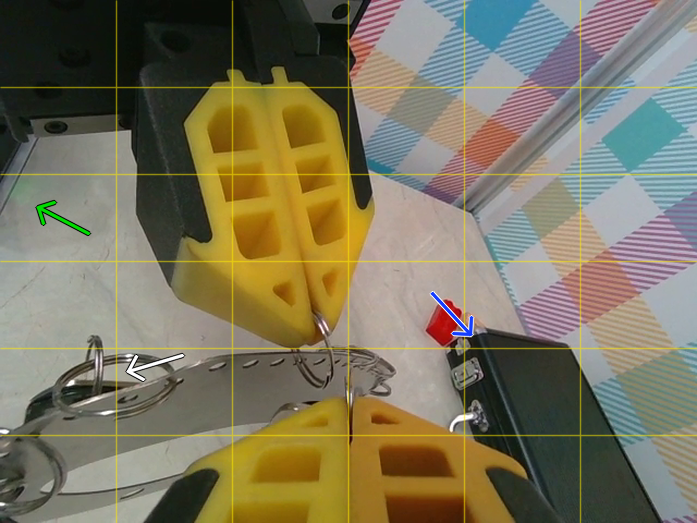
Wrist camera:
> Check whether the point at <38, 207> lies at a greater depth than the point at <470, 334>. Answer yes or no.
no
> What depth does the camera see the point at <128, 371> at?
13.0 inches
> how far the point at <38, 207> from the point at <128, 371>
6.8 inches
